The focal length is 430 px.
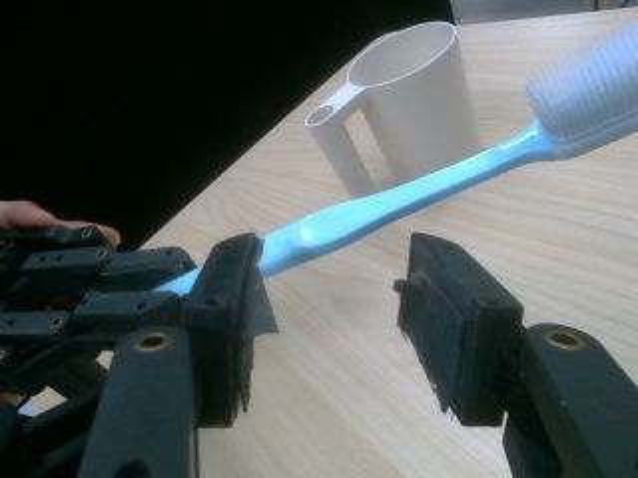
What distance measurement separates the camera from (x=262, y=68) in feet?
3.31

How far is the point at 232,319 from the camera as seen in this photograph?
6.8cm

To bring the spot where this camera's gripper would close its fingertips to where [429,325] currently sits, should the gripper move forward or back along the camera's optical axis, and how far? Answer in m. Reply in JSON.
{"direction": "back", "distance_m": 0.025}

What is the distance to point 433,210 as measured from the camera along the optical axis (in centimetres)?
31.9

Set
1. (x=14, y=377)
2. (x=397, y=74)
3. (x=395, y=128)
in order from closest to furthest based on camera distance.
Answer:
(x=14, y=377)
(x=395, y=128)
(x=397, y=74)

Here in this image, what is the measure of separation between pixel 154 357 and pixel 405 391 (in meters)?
0.20

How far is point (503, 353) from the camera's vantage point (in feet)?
0.24

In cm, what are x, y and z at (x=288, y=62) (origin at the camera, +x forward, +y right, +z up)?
(105.9, -7.7, 43.3)

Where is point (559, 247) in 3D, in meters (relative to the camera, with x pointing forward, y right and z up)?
(0.253, 0.136, -0.005)

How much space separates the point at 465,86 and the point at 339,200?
0.445ft

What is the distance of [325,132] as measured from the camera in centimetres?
27.9

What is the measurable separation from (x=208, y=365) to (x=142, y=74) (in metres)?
0.89

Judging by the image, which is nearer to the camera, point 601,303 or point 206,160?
point 601,303

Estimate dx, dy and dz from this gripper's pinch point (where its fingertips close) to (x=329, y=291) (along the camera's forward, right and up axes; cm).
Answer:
(19.7, 0.5, -3.1)

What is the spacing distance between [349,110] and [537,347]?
9.19 inches

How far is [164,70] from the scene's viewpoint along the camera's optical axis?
2.800ft

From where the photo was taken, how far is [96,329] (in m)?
0.15

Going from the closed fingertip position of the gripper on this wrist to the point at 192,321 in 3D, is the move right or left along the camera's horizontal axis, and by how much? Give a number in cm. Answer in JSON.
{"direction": "left", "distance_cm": 2.2}

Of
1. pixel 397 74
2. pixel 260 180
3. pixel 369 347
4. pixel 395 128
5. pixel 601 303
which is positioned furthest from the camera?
pixel 260 180

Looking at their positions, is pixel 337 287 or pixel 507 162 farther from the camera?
pixel 337 287

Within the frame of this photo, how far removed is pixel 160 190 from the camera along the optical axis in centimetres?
89.6

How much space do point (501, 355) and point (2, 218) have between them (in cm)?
20.8

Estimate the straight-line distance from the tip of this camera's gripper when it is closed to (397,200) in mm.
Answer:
24

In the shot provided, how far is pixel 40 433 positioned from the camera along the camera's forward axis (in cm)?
5.7

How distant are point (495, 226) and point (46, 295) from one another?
0.25 m

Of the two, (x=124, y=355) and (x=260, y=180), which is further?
(x=260, y=180)

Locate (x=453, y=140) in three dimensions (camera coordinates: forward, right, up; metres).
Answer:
(0.301, 0.091, 0.067)
